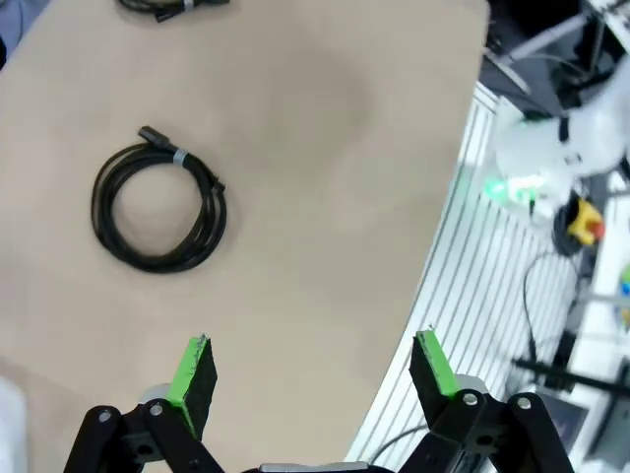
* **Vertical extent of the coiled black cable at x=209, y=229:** 1.8 centimeters
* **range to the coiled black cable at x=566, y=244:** 70.0 centimeters
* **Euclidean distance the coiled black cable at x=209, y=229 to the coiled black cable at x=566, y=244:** 79.2 centimeters
